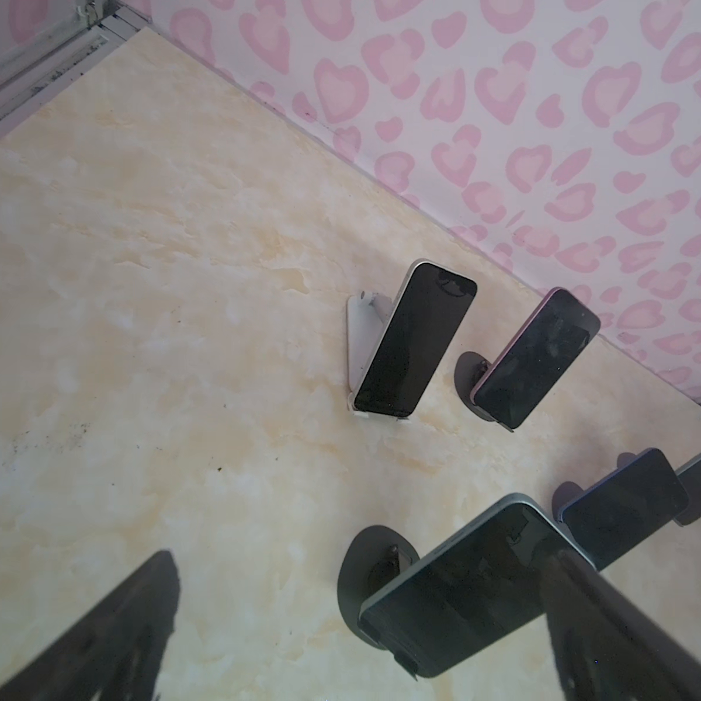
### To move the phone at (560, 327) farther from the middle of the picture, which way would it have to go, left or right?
Right.

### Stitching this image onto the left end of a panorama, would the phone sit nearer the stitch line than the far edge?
Yes.

